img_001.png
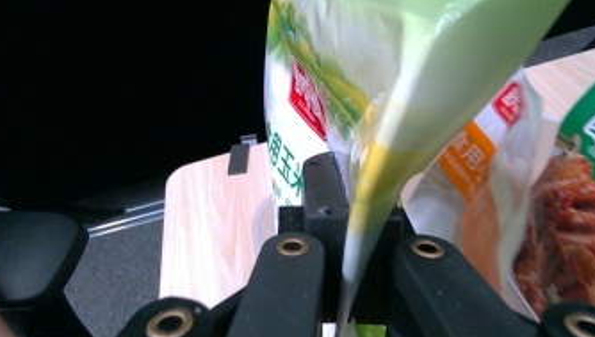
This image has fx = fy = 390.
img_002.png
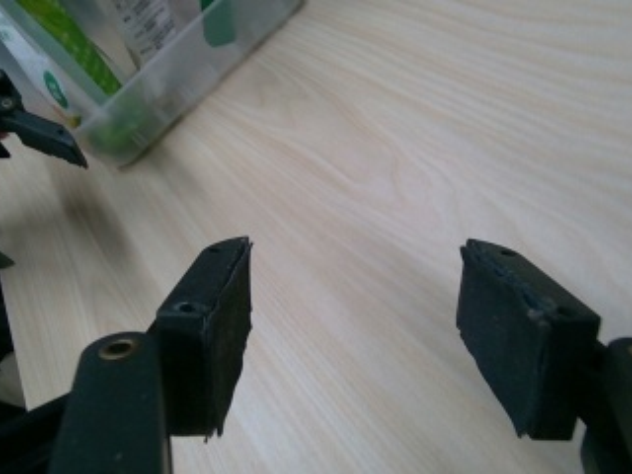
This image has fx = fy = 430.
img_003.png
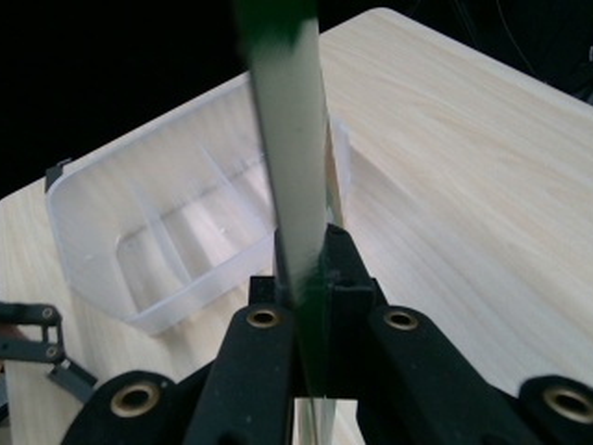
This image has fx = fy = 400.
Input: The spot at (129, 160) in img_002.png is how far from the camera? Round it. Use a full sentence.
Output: The spot at (129, 160) in img_002.png sits 33 cm from the camera.
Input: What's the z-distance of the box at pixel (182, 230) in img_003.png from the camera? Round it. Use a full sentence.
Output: The camera sees the box at pixel (182, 230) in img_003.png at a depth of 40 cm.
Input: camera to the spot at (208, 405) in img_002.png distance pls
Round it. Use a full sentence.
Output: Seen from the camera, the spot at (208, 405) in img_002.png lies at a depth of 7 cm.
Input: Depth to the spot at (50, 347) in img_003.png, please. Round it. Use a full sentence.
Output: The image puts the spot at (50, 347) in img_003.png at a depth of 22 cm.
